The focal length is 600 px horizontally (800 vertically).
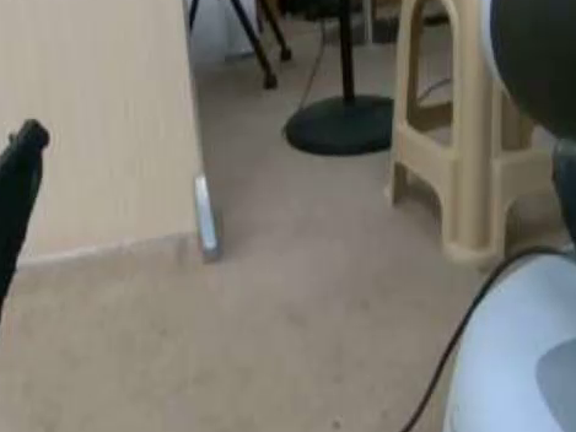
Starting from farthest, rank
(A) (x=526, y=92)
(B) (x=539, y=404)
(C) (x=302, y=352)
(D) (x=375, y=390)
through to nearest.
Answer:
(C) (x=302, y=352) > (D) (x=375, y=390) > (B) (x=539, y=404) > (A) (x=526, y=92)

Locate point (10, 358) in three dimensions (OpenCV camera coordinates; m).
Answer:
(-0.482, 0.186, 1.017)

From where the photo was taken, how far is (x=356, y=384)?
0.893 m

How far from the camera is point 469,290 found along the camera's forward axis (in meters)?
1.075

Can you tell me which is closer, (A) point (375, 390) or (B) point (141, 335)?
(A) point (375, 390)

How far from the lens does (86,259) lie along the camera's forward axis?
4.205 feet

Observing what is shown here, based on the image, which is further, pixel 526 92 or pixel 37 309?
pixel 37 309

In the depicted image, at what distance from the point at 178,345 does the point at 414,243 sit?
50.8cm

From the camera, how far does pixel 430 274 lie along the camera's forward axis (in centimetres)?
112.9

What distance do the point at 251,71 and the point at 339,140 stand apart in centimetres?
100.1

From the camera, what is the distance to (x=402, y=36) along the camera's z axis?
1.302 m

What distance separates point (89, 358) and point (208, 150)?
0.855 metres

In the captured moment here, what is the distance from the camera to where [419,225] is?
4.235ft

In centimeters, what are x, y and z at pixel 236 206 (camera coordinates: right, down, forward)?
(-12.8, -1.8, 144.6)

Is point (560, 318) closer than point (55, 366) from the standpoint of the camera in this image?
Yes

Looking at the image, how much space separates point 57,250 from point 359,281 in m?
0.661

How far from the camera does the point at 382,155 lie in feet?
5.392

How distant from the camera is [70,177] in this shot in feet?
4.122

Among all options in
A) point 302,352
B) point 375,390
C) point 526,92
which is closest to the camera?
point 526,92

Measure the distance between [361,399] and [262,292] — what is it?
1.005ft

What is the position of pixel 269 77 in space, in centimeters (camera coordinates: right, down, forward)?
(-7.6, -40.6, 232.0)

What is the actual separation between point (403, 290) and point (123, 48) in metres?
0.668

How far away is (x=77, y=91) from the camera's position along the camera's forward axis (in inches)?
47.90
